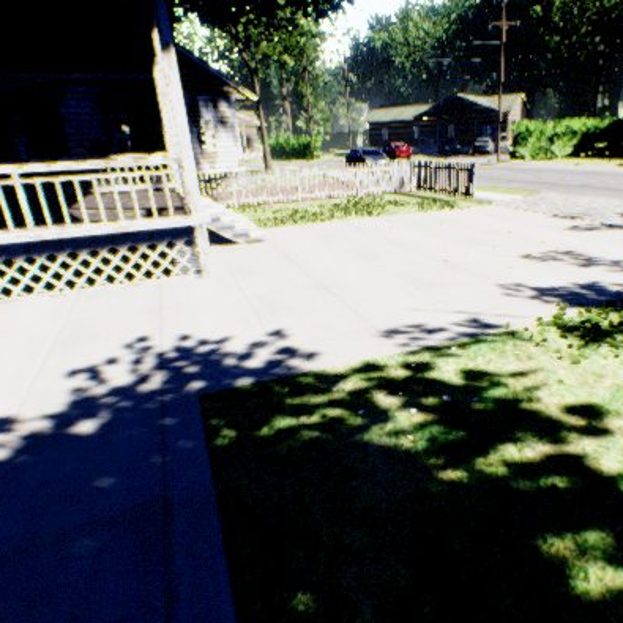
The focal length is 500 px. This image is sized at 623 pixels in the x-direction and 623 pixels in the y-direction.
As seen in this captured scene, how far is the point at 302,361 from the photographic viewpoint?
18.2 feet

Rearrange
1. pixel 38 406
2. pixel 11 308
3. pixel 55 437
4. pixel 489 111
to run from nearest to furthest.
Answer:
pixel 55 437 < pixel 38 406 < pixel 11 308 < pixel 489 111

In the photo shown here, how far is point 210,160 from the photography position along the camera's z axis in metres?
27.1

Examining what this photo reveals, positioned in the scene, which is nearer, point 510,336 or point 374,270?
point 510,336

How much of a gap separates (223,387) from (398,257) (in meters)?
5.83

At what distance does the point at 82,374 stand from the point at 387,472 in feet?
12.5

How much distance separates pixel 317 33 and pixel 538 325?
4534 cm

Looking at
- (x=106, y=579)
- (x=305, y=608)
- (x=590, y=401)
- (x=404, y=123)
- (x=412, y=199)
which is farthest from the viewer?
(x=404, y=123)

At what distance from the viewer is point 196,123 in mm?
26127

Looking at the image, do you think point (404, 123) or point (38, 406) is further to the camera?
point (404, 123)

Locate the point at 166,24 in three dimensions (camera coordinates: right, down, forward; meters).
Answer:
(-2.12, -4.33, 8.51)

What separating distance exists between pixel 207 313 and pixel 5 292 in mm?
4465

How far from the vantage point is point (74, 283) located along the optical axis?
1015 centimetres

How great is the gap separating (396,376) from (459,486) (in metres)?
1.81

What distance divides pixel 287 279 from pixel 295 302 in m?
1.40

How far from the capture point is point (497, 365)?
16.2 ft

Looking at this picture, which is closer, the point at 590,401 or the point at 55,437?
the point at 590,401

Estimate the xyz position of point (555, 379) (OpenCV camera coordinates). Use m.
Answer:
(2.34, 0.65, 4.51)

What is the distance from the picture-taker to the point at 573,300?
6619mm

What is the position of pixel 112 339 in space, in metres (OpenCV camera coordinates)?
(-2.46, 0.39, 6.85)

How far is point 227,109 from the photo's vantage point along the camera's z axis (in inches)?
1102

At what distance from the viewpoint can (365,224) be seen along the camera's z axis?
14345mm

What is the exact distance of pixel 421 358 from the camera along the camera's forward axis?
5293mm
